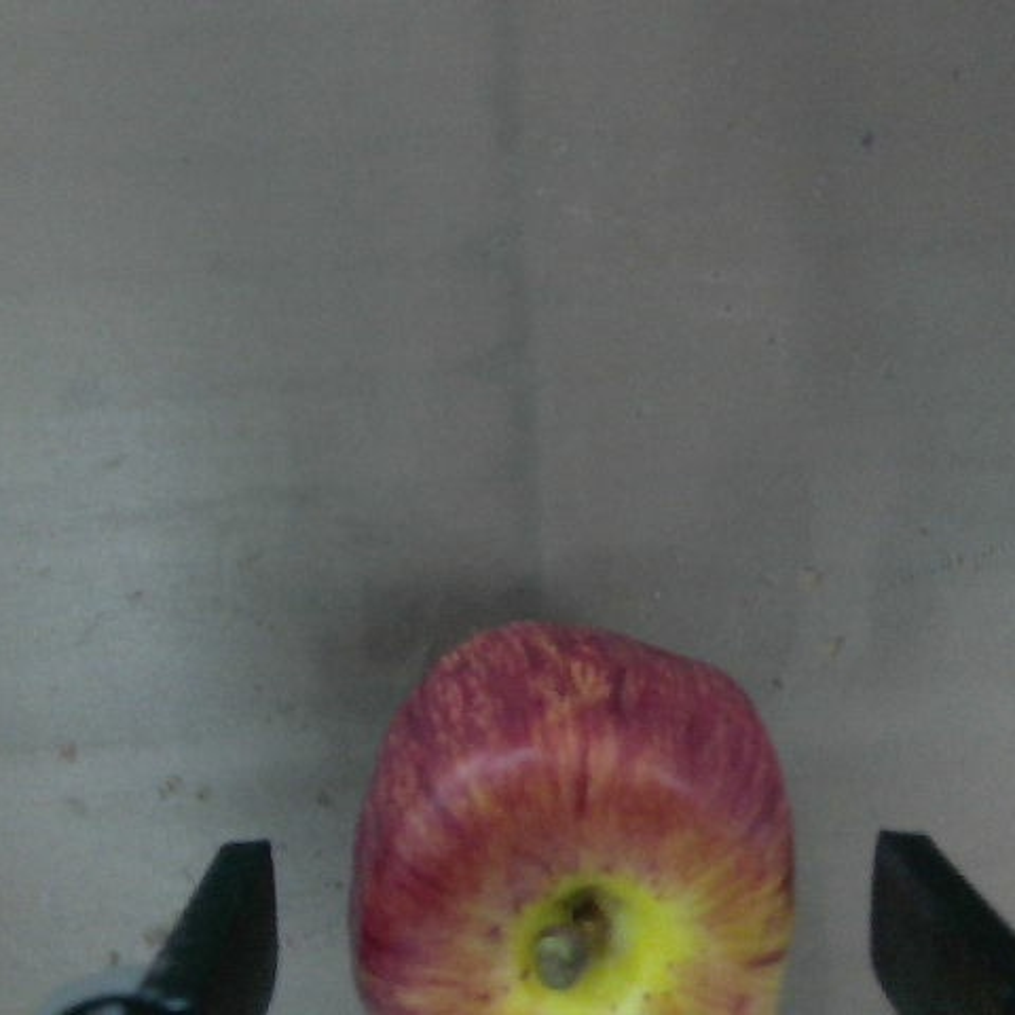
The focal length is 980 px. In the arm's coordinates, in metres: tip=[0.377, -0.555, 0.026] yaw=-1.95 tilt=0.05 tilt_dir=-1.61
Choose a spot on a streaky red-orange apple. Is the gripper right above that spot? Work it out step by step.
Streaky red-orange apple: pixel (578, 846)
Spot straight below the gripper: (568, 864)
Offset right in the image ≈ -0.003 m
Offset up in the image ≈ 0.020 m
Image right, in the arm's axes = (cos(yaw), sin(yaw)) = (cos(-1.95), sin(-1.95)) = (-0.370, -0.929)
Image up, in the arm's axes = (-sin(yaw), cos(yaw)) = (0.929, -0.370)
Move = offset right × image right + offset up × image up = -0.003 × (-0.370, -0.929) + 0.020 × (0.929, -0.370) = (0.020, -0.005) m
Goal = tip + move = (0.377, -0.555) + (0.020, -0.005) = (0.397, -0.560) m
Length of the move = √(0.020² + (-0.005)²) = 0.021 m
Lined up (within 0.02 m)? 0.021 ≥ 0.02, so no
